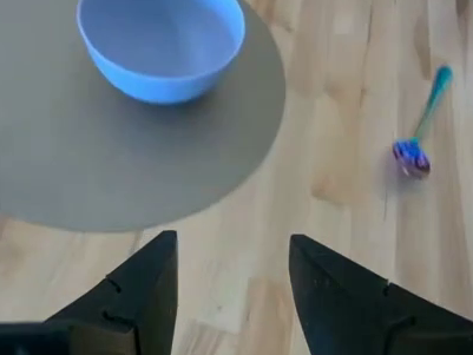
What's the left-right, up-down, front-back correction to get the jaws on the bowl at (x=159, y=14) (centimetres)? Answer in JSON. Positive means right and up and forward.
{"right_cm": -5.9, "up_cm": 8.5, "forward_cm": 34.8}

